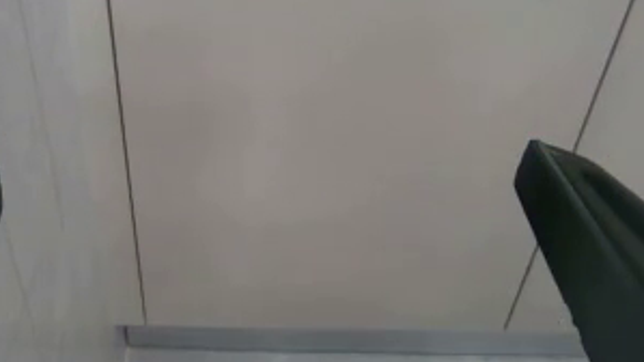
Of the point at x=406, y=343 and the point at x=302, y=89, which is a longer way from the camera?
The point at x=406, y=343.
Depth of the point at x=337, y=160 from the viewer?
Approx. 60.7 cm.
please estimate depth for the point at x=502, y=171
Approx. 65.0 cm.
